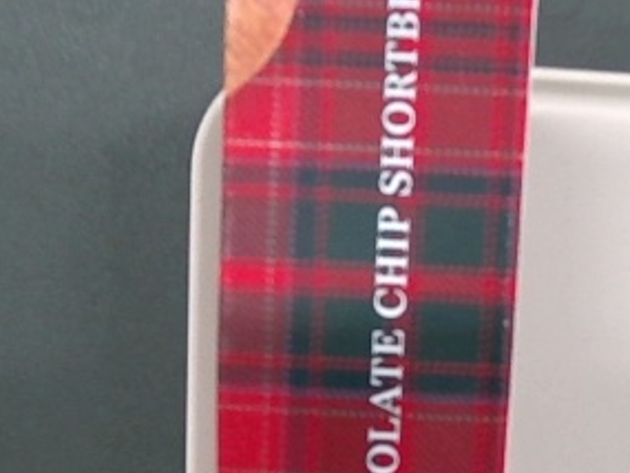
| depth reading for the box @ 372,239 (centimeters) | 11.2 |
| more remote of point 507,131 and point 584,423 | point 584,423 |
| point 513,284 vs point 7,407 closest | point 513,284 |
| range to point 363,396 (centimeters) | 11.2 |
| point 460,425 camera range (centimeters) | 11.0 |
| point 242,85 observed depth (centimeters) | 11.5 |
